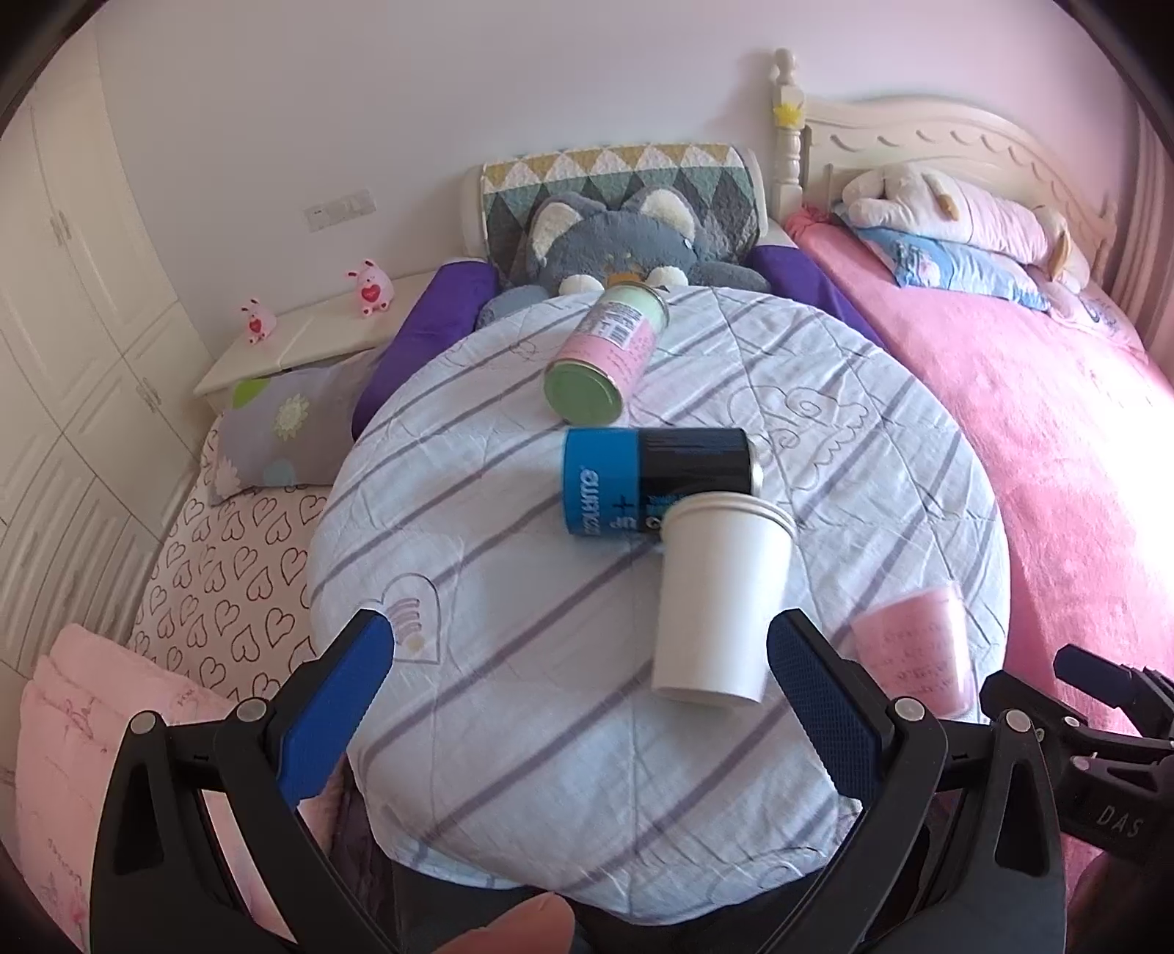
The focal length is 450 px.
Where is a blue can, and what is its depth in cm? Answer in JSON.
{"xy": [621, 475], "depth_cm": 24.6}
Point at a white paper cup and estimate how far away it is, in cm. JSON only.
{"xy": [727, 544], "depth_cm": 20.2}
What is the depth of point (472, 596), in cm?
26.8
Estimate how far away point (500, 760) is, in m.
0.20
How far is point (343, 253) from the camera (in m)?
1.19
